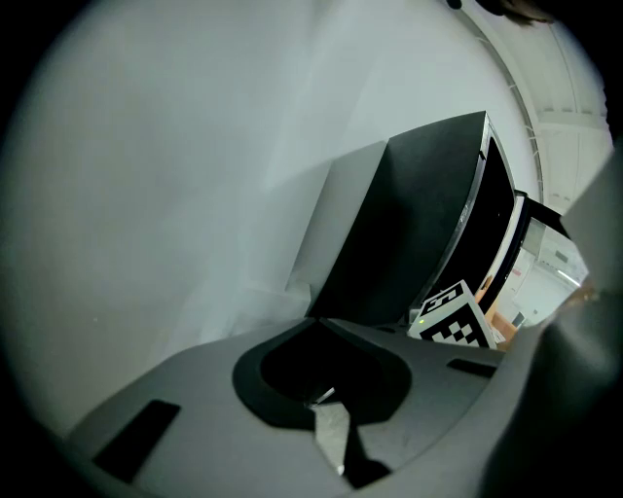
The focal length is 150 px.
- I wonder if point [310, 252] is further away from the camera than point [331, 151].
- yes
- What's the distance to point [297, 300] from the camera position? Give it in cm.
- around 53.1 centimetres
- What depth does the camera see point [303, 245] at? Give it in cm.
- around 56.0 centimetres
- At what distance from the camera does point [448, 225] appear? Give it in cm.
- around 20.5 centimetres
